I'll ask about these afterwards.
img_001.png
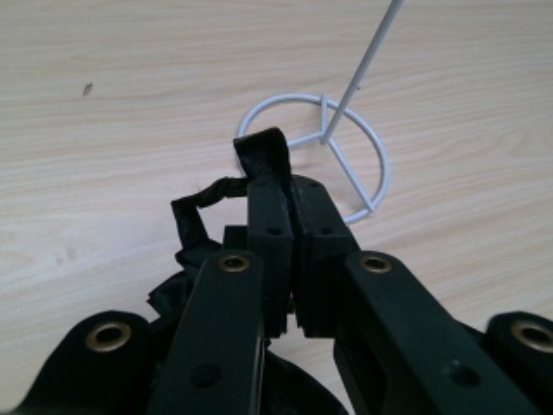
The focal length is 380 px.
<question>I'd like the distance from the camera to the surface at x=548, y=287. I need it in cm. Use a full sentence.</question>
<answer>From the viewpoint of this photo, the surface at x=548, y=287 is 32.7 cm away.</answer>
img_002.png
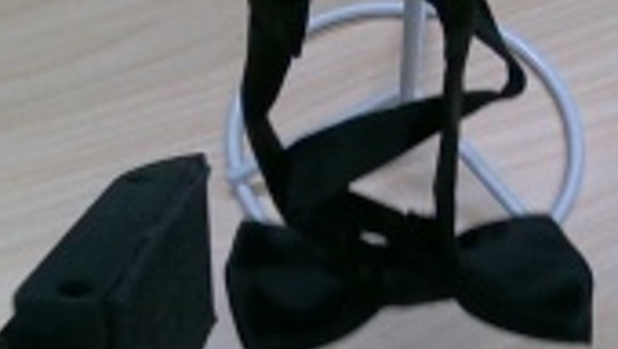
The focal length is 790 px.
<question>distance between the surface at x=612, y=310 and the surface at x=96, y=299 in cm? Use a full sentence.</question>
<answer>The straight-line distance between the surface at x=612, y=310 and the surface at x=96, y=299 is 23.3 cm.</answer>
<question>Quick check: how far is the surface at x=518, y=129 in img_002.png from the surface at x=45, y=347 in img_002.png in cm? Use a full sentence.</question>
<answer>The segment joining the surface at x=518, y=129 in img_002.png and the surface at x=45, y=347 in img_002.png has a length of 26.0 cm.</answer>
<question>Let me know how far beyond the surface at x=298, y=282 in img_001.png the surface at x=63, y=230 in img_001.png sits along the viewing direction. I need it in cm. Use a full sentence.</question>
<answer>The surface at x=63, y=230 in img_001.png is farther from the camera than the surface at x=298, y=282 in img_001.png by 16.1 cm.</answer>
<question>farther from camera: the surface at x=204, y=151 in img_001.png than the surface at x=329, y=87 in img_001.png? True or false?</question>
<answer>false</answer>
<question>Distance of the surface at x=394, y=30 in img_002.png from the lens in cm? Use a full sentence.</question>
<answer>The distance from the camera to the surface at x=394, y=30 in img_002.png comes out to 34.0 cm.</answer>
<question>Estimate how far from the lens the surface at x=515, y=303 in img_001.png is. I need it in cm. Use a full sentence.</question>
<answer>Along the camera's viewing axis, the surface at x=515, y=303 in img_001.png is 31.1 cm out.</answer>
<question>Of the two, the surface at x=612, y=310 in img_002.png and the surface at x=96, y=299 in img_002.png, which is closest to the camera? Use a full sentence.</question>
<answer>Comparing the surface at x=612, y=310 in img_002.png with the surface at x=96, y=299 in img_002.png, the nearer to the camera is the surface at x=96, y=299 in img_002.png.</answer>
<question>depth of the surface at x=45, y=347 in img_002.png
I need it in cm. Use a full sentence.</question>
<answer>Seen from the camera, the surface at x=45, y=347 in img_002.png lies at a depth of 7.6 cm.</answer>
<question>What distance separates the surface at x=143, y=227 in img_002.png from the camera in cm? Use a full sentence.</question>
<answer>Seen from the camera, the surface at x=143, y=227 in img_002.png lies at a depth of 8.8 cm.</answer>
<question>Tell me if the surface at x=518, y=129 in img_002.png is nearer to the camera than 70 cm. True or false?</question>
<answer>true</answer>
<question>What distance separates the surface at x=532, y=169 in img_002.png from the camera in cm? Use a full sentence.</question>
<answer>The camera is separated from the surface at x=532, y=169 in img_002.png by 29.9 cm.</answer>
